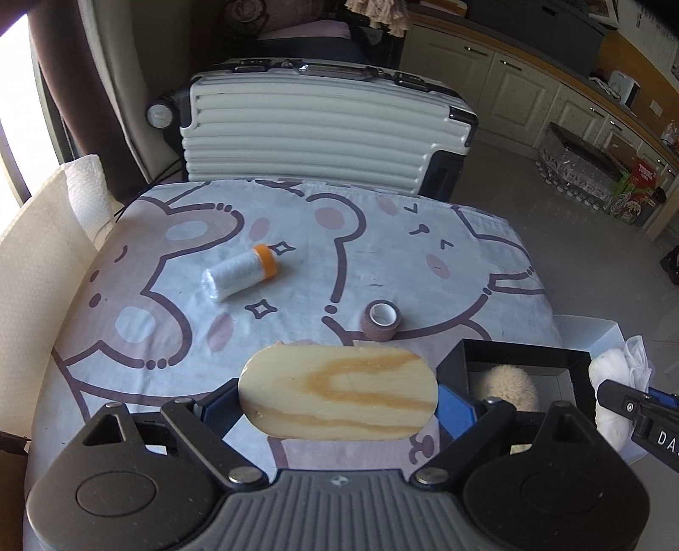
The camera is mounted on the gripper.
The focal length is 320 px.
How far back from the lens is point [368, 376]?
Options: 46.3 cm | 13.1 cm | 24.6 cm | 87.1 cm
13.1 cm

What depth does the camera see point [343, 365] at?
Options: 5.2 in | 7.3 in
5.2 in

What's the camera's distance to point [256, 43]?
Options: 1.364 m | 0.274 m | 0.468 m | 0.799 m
0.468 m

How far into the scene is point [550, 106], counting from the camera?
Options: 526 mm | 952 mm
952 mm

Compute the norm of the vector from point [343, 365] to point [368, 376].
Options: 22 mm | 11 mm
11 mm

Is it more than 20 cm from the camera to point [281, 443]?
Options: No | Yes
Yes

